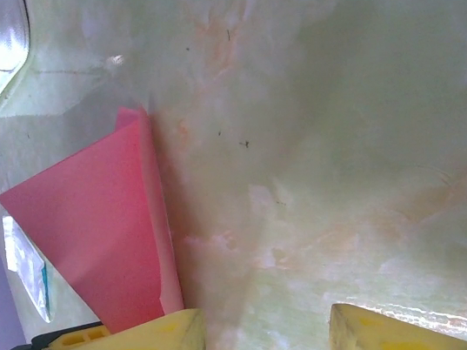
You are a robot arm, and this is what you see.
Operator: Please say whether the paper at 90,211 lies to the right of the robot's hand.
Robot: No
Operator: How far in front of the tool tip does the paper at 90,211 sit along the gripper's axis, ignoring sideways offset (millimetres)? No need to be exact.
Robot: 90
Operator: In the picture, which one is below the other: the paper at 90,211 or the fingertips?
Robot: The fingertips
